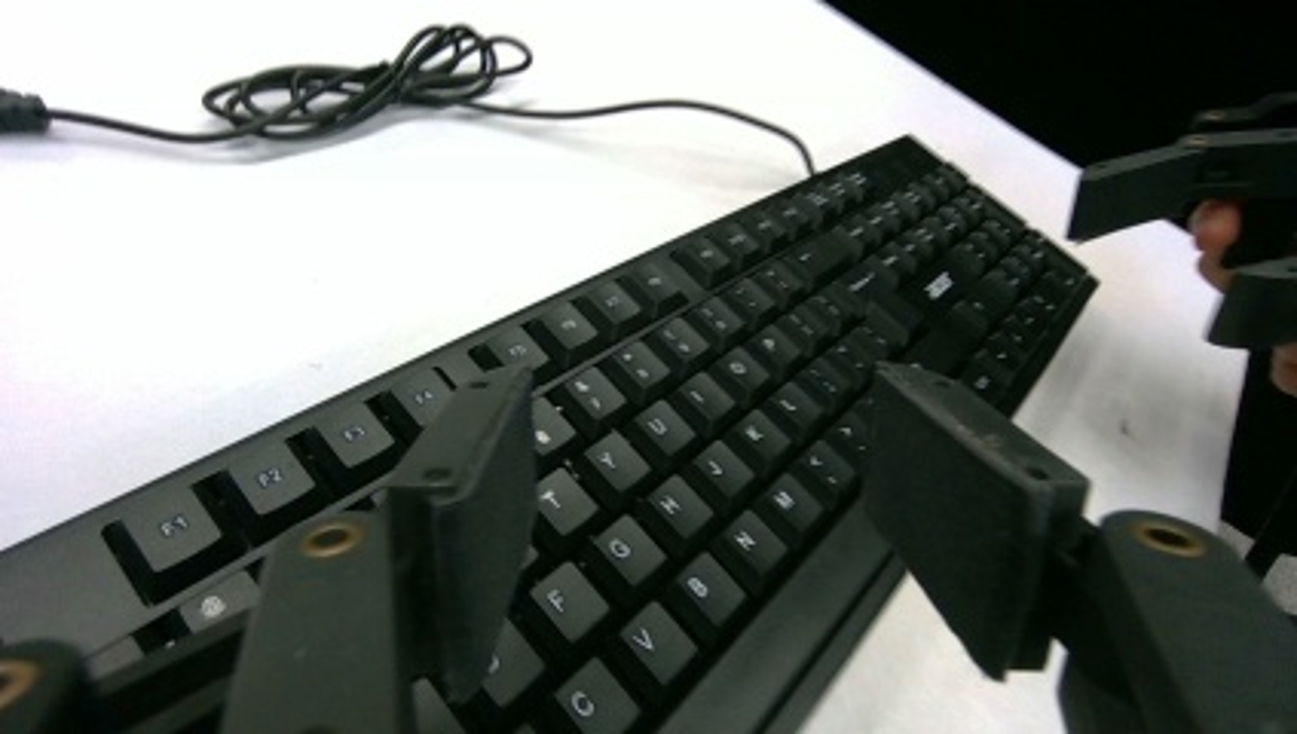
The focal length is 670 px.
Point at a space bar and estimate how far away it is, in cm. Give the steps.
Pixel: (790, 634)
Edges: (760, 616), (813, 662)
Apparent size = √((813 - 760)² + (662 - 616)²) = 70 px
Physical size ≈ 1.6 cm
Depth = focal length × physical size / apparent size = 670 × 1.6 / 70 = 15.3 cm
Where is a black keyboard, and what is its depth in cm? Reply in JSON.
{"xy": [714, 570], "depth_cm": 16.0}
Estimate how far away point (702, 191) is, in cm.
30.1
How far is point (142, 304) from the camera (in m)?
0.18
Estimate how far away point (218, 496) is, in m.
0.14
